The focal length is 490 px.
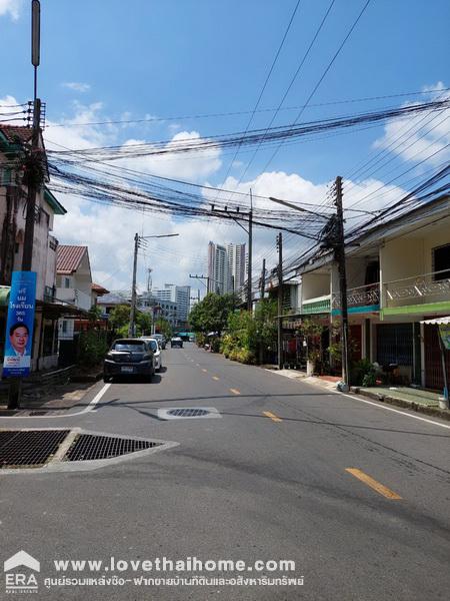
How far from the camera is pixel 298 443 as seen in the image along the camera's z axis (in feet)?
26.4

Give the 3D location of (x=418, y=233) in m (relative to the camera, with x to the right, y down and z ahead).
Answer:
(7.46, -2.56, 18.94)

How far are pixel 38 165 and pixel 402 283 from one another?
14405mm

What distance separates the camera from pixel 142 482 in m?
5.76

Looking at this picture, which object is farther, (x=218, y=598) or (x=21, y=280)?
(x=21, y=280)

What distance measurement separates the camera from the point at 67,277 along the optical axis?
120ft

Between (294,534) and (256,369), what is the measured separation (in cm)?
2509

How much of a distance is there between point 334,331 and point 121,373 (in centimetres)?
995

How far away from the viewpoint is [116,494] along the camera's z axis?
5312 mm

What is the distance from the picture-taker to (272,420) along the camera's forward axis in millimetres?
10273

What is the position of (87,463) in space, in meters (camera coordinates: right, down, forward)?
(-1.85, 2.19, 6.61)

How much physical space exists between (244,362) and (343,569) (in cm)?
3145

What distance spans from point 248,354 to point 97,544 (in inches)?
1206

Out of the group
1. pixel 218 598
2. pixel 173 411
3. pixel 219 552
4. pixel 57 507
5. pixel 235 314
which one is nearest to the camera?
pixel 218 598

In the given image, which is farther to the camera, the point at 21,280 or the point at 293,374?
the point at 293,374

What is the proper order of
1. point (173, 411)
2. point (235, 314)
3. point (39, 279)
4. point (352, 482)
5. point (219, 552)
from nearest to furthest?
point (219, 552) → point (352, 482) → point (173, 411) → point (39, 279) → point (235, 314)

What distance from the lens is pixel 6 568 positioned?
3.64 metres

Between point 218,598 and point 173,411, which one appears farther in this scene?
point 173,411

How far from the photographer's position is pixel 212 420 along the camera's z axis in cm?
1004

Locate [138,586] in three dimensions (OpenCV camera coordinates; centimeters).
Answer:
(-60, 199, 342)

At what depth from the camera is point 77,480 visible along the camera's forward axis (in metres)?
5.86

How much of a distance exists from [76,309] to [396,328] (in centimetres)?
1366

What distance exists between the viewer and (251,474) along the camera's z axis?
6125 millimetres
